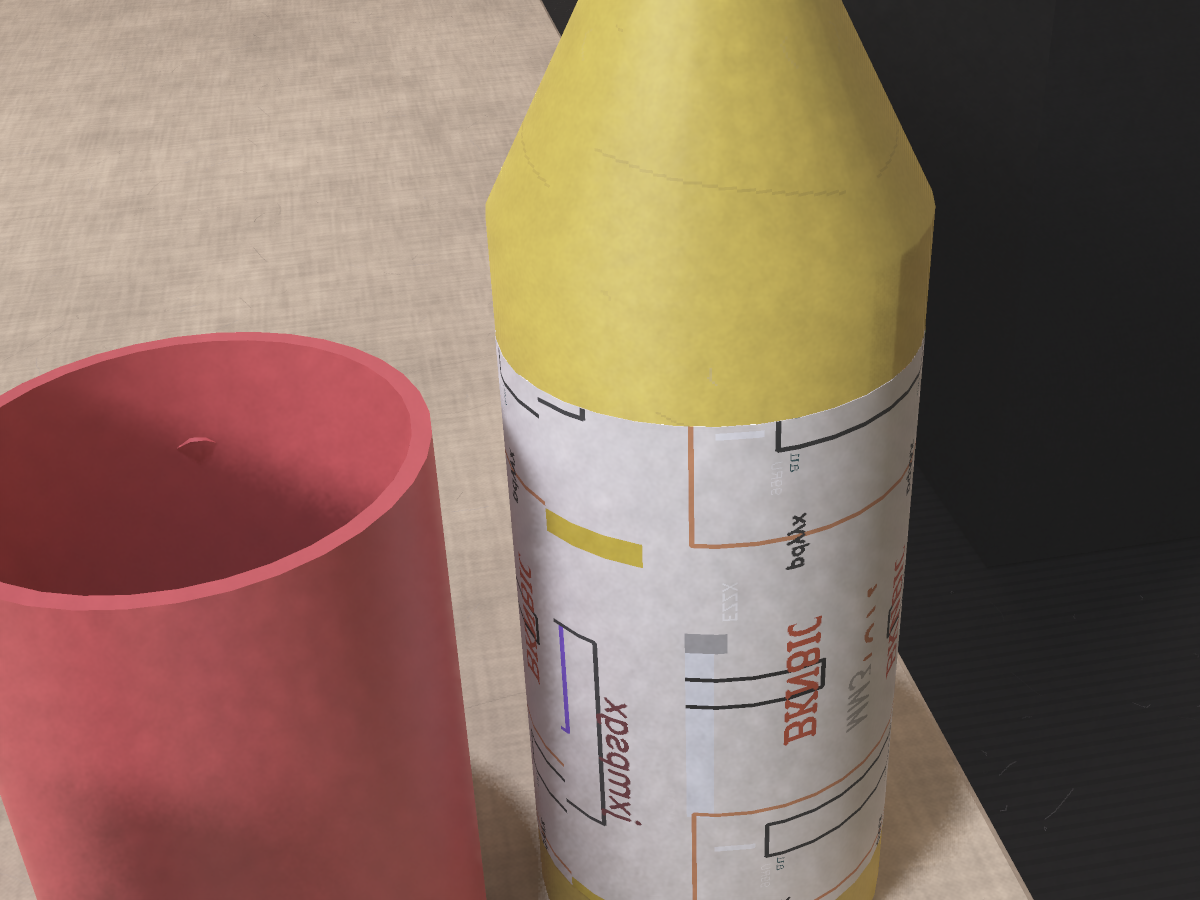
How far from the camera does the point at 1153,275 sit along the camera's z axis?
4.323ft

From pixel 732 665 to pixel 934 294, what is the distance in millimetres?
1325

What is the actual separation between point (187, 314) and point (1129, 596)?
44.32 inches

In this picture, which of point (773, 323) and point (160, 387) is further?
point (160, 387)

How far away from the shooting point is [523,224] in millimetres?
210

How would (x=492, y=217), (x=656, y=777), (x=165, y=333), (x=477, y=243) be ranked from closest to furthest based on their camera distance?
1. (x=492, y=217)
2. (x=656, y=777)
3. (x=165, y=333)
4. (x=477, y=243)

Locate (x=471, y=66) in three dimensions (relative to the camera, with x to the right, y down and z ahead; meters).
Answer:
(-0.063, -0.187, 0.732)

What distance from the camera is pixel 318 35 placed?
0.786 m

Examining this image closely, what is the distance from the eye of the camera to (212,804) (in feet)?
0.680

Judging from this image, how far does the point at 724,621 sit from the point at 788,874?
5.9 centimetres

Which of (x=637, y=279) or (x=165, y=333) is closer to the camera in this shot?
(x=637, y=279)

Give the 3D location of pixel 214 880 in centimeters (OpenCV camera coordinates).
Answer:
(-5.5, 6.2, 21.5)

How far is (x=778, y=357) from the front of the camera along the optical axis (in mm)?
203

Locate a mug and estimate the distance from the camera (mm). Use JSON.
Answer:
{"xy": [241, 677], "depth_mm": 198}

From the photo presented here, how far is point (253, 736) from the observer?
20.3cm

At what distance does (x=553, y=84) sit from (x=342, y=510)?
0.090 meters

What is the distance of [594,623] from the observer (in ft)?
0.769

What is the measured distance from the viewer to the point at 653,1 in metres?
0.196
